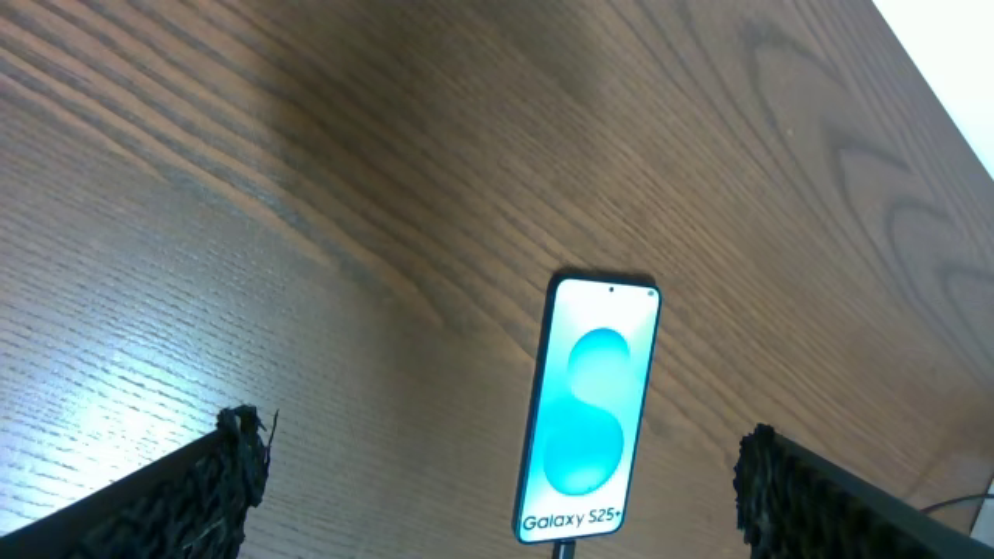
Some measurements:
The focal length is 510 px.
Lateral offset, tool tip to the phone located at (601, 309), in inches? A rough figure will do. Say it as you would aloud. two inches right
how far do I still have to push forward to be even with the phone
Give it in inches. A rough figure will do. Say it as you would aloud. seven inches
